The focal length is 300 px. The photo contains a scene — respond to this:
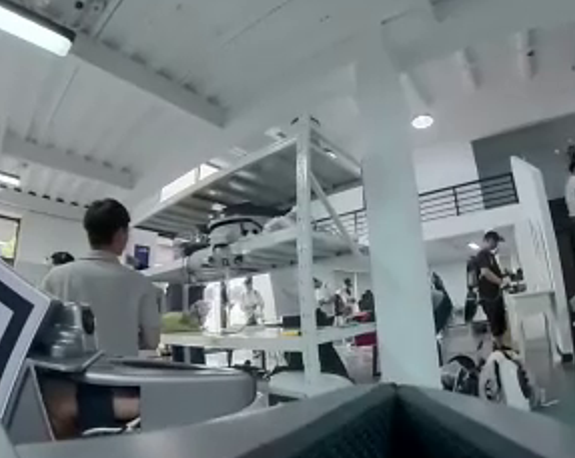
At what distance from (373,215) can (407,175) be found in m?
0.283

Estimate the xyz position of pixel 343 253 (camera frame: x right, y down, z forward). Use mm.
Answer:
(278, 123, 1525)

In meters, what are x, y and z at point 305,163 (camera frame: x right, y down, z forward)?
(0.061, -0.246, 1.136)

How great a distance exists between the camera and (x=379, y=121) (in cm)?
142.0

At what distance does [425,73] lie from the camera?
4.897 metres

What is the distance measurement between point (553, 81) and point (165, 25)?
6.868 metres

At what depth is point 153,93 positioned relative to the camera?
6.670ft

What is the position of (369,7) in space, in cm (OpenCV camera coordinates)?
(37.1, -126.3, 144.9)

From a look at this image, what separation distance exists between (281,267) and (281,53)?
136.9cm

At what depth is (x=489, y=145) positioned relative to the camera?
5308 millimetres

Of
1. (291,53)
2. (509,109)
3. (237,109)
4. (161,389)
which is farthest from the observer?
(509,109)

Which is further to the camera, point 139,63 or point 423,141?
point 423,141

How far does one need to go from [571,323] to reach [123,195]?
4.816 m

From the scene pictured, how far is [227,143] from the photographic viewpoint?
2514 mm

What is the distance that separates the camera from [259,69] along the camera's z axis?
202.4cm

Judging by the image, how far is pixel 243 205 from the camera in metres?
1.476

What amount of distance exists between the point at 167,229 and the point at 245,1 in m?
1.554

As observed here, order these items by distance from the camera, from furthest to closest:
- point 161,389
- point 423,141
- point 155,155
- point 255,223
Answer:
point 423,141
point 155,155
point 255,223
point 161,389

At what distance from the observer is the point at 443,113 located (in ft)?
19.291

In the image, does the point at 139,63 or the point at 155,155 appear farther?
the point at 155,155

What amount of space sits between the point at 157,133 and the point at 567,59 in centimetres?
687.6

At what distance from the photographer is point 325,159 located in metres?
1.371

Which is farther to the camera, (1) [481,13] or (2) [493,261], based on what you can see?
(2) [493,261]
